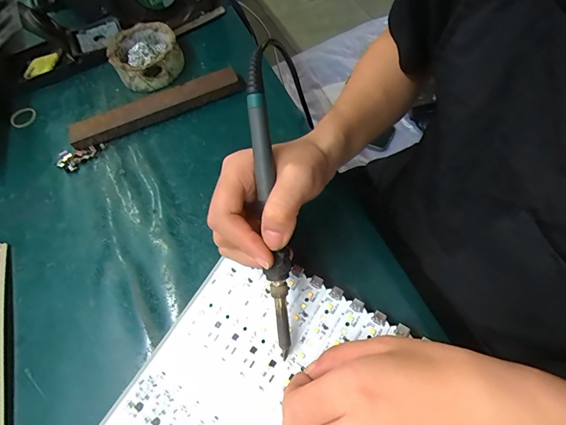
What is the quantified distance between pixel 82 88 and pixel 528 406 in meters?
0.553

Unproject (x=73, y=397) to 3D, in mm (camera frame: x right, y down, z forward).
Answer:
(-158, 139, 274)

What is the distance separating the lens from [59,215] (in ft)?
1.208

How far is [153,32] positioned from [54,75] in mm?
146

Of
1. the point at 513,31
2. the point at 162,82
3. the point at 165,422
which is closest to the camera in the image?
the point at 513,31

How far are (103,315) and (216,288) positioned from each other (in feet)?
0.340

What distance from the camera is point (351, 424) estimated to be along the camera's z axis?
175mm

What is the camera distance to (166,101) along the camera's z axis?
1.322 ft

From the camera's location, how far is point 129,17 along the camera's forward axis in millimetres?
497

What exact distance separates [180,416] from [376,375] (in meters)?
0.151

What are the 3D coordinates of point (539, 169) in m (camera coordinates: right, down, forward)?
(0.159, -0.027, 0.224)

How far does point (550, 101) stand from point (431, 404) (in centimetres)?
17.5

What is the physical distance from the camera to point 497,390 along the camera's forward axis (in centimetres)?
17.0

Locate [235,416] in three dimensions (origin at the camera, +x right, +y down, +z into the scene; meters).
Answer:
(-0.032, 0.139, 0.247)

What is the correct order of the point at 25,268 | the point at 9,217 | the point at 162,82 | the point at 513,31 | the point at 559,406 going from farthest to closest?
the point at 162,82, the point at 9,217, the point at 25,268, the point at 513,31, the point at 559,406

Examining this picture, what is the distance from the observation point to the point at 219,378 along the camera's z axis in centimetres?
26.0

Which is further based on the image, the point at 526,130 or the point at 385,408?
the point at 526,130

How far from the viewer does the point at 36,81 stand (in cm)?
47.6

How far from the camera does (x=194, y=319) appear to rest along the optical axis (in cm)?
28.3

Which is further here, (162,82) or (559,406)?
(162,82)

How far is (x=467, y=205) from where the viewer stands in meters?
0.296

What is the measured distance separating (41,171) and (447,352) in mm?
437

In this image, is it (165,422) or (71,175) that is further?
(71,175)
